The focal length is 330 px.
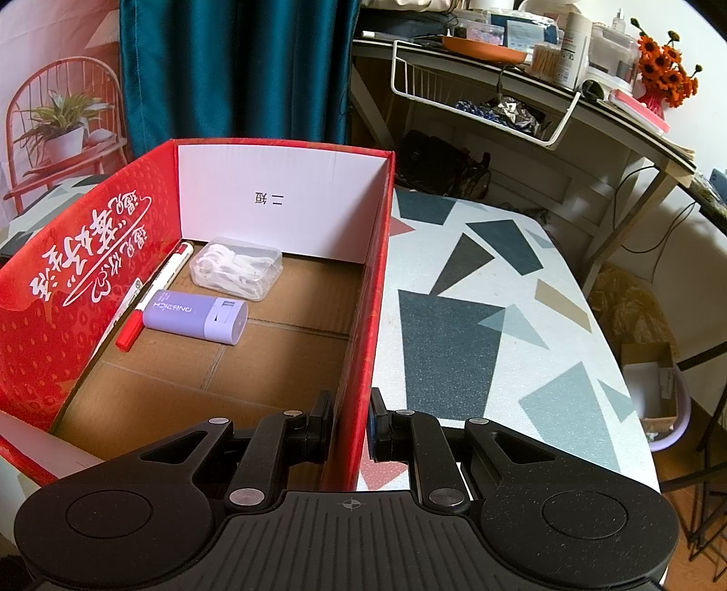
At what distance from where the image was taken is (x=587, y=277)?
2.508ft

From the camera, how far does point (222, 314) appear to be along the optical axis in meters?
0.25

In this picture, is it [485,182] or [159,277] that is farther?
[485,182]

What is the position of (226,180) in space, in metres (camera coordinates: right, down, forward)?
(-0.117, -0.134, 0.299)

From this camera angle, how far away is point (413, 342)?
0.953ft

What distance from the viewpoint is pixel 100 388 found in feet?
0.69

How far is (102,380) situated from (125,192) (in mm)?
156

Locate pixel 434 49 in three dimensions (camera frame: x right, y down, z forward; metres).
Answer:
(0.157, -0.481, 0.454)

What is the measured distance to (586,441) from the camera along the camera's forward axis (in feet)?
0.75

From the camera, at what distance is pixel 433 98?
57.4 cm

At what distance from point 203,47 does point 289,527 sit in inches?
23.35

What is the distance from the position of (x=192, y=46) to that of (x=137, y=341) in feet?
1.50

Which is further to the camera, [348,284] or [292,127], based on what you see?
[292,127]

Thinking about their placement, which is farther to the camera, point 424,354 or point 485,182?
point 485,182

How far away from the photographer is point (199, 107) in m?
0.45

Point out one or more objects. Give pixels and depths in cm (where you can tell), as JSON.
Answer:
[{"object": "red box", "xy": [373, 291]}, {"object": "purple case", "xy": [196, 316], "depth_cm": 24.7}, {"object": "patterned table", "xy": [491, 318], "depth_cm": 32.4}, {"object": "clear plastic box", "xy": [236, 268]}, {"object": "cluttered shelf", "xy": [523, 82], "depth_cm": 40.5}, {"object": "red-capped marker", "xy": [173, 263], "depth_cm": 30.3}]

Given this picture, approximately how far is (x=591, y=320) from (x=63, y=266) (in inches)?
21.10

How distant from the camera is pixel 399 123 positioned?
95.1 cm
